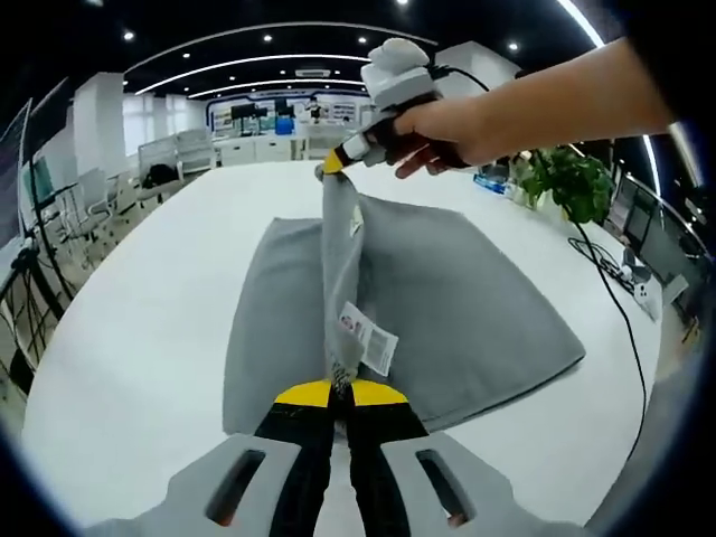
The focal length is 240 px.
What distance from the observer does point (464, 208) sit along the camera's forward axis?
536 mm

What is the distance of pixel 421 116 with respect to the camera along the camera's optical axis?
0.17m

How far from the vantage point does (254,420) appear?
0.13 metres

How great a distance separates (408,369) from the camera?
0.17 m

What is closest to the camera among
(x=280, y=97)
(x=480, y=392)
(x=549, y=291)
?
(x=480, y=392)

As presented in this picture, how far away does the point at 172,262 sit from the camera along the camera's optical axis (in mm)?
265

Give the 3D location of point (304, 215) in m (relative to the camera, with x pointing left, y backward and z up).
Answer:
(0.083, -0.404, 0.103)

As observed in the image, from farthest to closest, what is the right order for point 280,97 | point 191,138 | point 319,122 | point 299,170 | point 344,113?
1. point 344,113
2. point 280,97
3. point 319,122
4. point 191,138
5. point 299,170

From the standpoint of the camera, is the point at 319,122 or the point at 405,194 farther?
the point at 319,122

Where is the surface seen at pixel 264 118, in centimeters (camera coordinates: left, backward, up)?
(203.2, -439.9, 363.0)

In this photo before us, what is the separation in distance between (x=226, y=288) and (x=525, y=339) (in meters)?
0.33

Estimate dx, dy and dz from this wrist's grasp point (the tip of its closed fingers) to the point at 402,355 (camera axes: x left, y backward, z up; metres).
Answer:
(-0.044, -0.062, -0.017)

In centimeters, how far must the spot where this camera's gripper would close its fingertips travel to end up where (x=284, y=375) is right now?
6.6

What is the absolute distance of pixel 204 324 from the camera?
0.623 ft

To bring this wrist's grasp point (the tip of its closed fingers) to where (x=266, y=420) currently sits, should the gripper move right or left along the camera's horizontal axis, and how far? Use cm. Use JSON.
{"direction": "left", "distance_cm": 2.9}

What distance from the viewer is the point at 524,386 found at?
152 millimetres

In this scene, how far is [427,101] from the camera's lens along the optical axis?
0.18 meters

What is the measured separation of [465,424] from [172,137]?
2921 mm

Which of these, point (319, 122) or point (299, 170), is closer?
point (299, 170)

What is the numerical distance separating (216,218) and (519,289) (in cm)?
51.4

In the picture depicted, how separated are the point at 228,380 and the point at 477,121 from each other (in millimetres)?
274

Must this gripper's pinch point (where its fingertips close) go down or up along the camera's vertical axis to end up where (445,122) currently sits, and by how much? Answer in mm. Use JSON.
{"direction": "up", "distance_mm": 175}

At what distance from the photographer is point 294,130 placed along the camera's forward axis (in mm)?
2673

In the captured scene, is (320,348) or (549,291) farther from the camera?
(549,291)

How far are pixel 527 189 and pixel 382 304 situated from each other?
74.7cm

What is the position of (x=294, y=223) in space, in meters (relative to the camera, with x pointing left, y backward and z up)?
(0.093, -0.374, 0.083)

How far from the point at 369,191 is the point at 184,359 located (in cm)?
51.5
